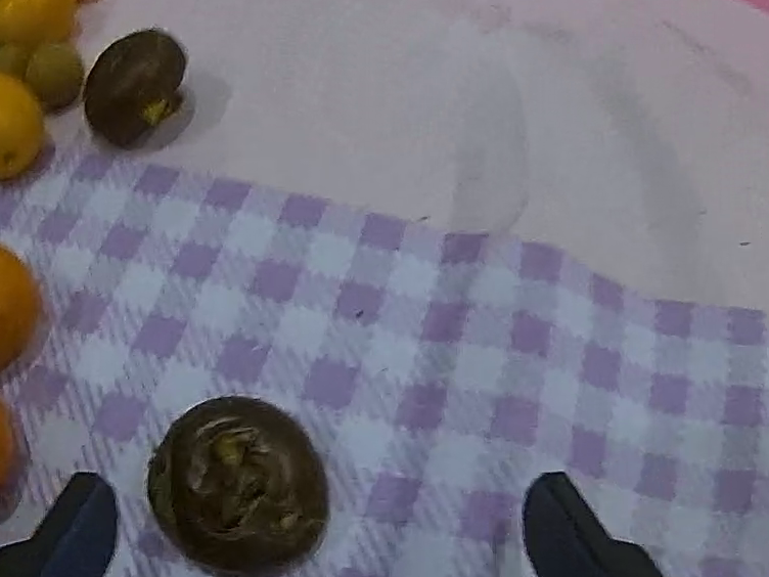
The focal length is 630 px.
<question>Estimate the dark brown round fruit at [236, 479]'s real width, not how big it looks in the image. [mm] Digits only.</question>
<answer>39</answer>
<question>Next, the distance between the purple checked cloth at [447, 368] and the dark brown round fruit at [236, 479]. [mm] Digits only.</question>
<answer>67</answer>
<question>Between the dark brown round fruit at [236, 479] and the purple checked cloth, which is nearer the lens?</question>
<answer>dark brown round fruit</answer>
